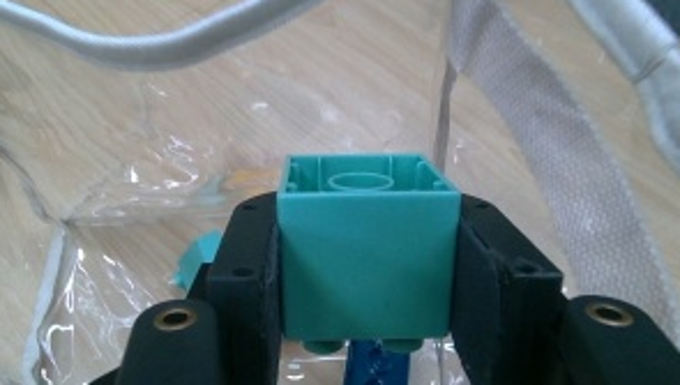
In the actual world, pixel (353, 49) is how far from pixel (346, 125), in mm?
About 77 millimeters
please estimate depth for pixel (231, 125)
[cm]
About 35.5 centimeters
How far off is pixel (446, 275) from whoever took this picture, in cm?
About 9.2 centimeters
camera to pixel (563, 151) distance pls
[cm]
About 16.0 centimeters
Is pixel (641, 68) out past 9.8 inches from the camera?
No
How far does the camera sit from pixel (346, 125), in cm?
About 35.6 centimeters
